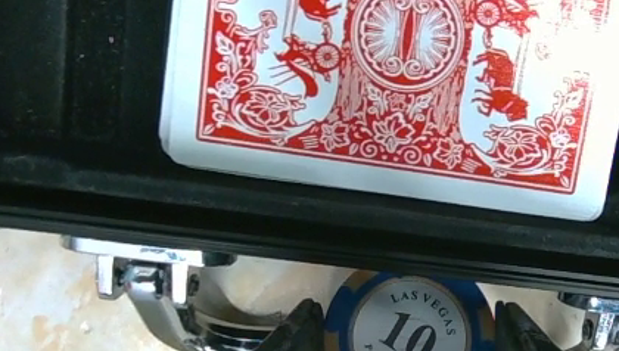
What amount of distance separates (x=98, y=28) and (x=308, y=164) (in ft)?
0.199

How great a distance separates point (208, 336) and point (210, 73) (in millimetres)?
65

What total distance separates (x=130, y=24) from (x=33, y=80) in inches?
0.97

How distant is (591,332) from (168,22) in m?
0.109

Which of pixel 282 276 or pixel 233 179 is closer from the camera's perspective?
pixel 233 179

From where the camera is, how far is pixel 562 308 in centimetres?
15.6

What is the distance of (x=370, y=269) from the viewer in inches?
4.91

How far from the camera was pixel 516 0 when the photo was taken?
4.85 inches

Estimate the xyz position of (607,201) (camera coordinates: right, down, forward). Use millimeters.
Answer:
(64, 5, 129)

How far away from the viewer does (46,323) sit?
0.172 metres

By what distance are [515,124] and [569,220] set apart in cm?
2.3

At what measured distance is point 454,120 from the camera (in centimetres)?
12.6

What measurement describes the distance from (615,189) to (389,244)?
5.1 cm

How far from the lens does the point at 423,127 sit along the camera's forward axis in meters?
0.127

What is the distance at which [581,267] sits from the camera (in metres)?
0.119

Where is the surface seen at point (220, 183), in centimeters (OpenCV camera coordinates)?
(-1.6, 0.2, 12.4)

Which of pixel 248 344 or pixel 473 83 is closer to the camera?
pixel 473 83

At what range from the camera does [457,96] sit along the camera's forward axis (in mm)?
125

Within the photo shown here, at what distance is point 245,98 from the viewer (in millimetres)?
130

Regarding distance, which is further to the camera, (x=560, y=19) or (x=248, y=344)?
(x=248, y=344)

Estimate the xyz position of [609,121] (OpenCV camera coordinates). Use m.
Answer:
(0.061, -0.011, 0.123)
